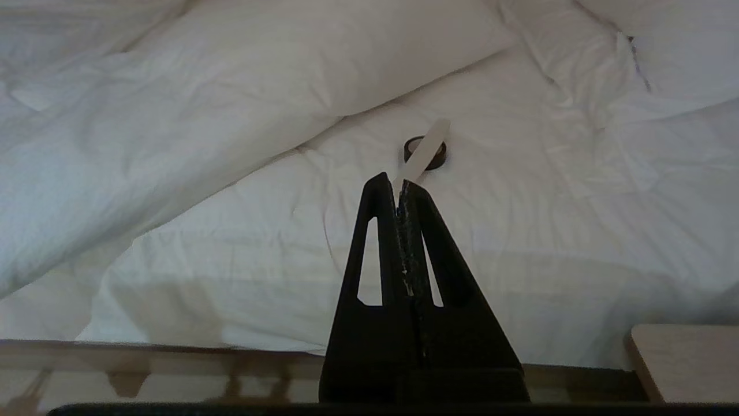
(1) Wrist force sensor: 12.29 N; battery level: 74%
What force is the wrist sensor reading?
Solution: 12.29 N
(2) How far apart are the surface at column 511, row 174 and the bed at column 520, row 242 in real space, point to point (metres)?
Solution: approx. 0.092 metres
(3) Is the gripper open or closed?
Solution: The gripper is closed, or very nearly so.
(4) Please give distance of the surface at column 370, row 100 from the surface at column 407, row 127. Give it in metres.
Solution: approx. 0.065 metres
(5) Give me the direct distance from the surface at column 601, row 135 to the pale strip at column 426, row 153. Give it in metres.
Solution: approx. 0.230 metres
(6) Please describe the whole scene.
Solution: A black two-fingered gripper points out over a bed covered in white bedding. Just beyond its tips, a pale flat strip lies across a small dark ring-shaped object on the sheet. A bulky white cover is bunched up on the left, and part of a light-coloured surface shows in the bottom right corner.
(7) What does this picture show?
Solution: It shows a black gripper above a white bed, with a pale strip and a small dark round object just past its fingertips.
